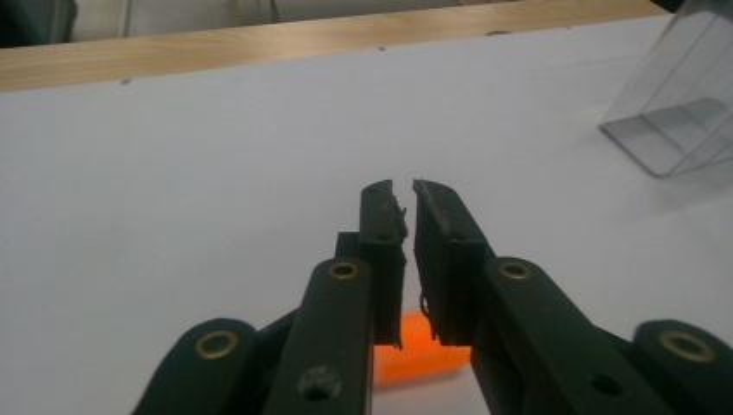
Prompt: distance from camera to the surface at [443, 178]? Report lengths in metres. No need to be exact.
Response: about 0.23 metres

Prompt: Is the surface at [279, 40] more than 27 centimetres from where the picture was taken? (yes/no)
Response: yes

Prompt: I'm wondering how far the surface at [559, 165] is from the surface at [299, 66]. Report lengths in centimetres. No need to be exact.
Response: about 21 centimetres

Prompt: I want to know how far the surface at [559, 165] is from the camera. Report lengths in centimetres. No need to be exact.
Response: about 25 centimetres

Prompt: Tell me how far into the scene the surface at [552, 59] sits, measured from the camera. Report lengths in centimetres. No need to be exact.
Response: about 35 centimetres

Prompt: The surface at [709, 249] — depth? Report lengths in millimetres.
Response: about 217 millimetres

